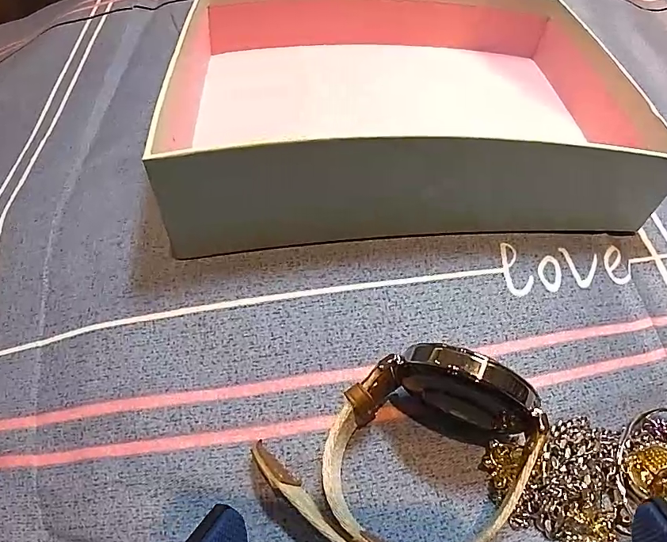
At what distance from the camera does the surface at x=290, y=539 appear?
A. 10 inches
B. 5 inches
B
The watch at x=417, y=451 vs the surface at x=348, y=46: is the first one farther from the camera?
A. No
B. Yes
A
Distance, the watch at x=417, y=451 to the surface at x=645, y=341?
A. 1 inch
B. 2 inches
C. 4 inches
C
